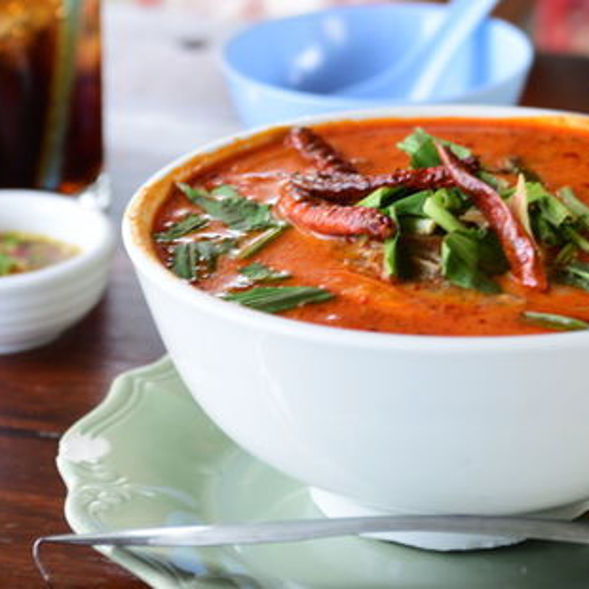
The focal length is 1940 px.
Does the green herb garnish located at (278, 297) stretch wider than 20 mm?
no

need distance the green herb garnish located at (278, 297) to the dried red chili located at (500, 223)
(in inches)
2.7 in

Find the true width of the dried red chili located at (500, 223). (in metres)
0.006 m

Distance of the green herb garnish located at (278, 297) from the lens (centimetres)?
51.6 cm

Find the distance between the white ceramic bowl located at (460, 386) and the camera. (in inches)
19.1 in

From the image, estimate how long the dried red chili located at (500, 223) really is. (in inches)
2.0 in

